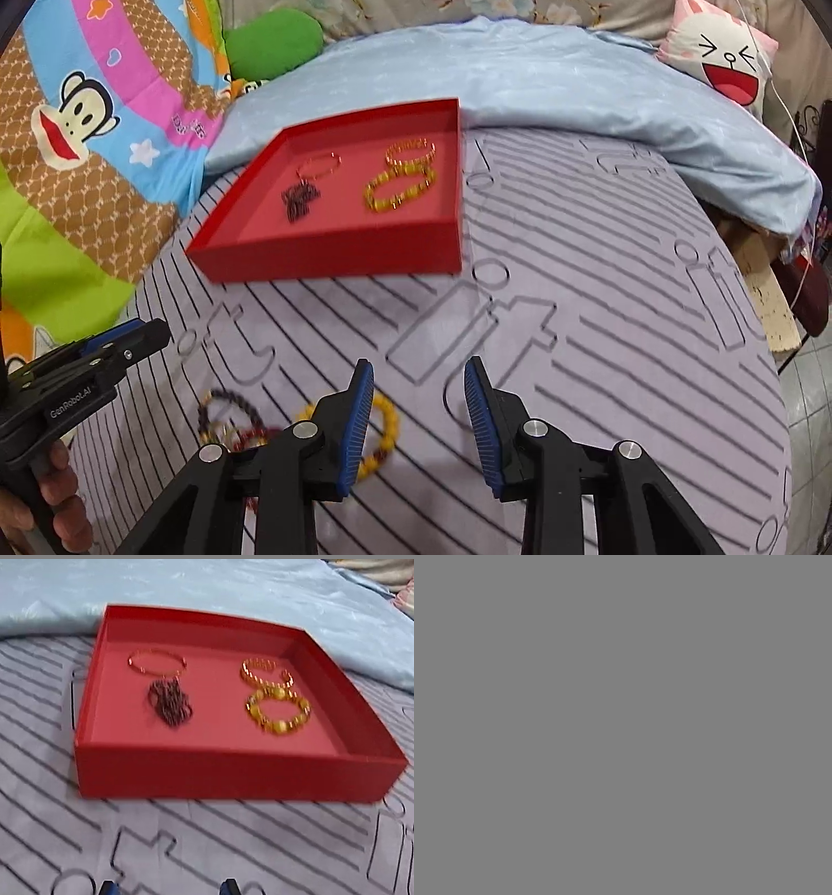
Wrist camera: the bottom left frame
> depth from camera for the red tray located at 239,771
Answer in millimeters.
About 210 mm from the camera.
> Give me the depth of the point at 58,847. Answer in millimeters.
It's roughly 177 mm from the lens.
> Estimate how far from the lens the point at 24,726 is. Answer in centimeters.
It's roughly 25.2 cm from the lens.
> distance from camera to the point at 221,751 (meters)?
That's 0.196 m.
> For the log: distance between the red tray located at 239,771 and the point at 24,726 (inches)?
It comes to 6.9 in.
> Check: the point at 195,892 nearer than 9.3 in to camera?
yes
